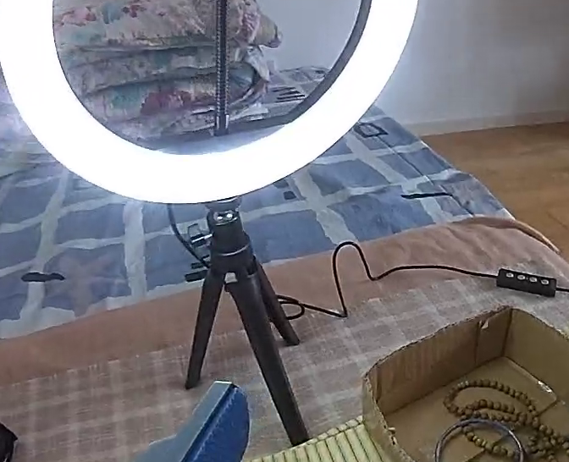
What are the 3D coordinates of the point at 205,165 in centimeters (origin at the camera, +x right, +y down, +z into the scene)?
(-5.1, -4.1, 32.8)

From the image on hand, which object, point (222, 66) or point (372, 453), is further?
point (372, 453)

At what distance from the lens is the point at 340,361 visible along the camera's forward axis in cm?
49.0

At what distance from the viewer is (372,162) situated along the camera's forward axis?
92.5 centimetres

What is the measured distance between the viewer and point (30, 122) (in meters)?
0.260

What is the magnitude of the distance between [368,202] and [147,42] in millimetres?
584

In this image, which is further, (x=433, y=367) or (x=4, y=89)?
(x=4, y=89)

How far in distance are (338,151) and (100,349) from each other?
61.0 cm

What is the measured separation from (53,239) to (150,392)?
41.2 centimetres

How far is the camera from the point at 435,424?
399 millimetres

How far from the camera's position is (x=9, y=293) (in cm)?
66.9

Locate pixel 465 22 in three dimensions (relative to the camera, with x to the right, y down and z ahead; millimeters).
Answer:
(607, -752, 1671)

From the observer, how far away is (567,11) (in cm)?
169.7

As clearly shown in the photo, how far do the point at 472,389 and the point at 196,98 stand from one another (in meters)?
0.899

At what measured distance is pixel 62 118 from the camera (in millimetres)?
267

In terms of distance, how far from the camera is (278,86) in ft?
4.671

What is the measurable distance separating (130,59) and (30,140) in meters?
0.278

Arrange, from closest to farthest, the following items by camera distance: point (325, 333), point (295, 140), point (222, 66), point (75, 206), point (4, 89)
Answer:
point (222, 66) → point (295, 140) → point (325, 333) → point (75, 206) → point (4, 89)

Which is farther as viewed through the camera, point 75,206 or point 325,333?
point 75,206

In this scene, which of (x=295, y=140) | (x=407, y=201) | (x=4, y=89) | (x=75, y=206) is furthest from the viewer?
(x=4, y=89)

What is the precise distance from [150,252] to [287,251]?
0.661ft

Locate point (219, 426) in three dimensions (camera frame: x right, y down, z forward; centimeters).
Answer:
(-1.5, 4.0, 10.4)

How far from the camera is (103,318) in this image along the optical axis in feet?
1.911
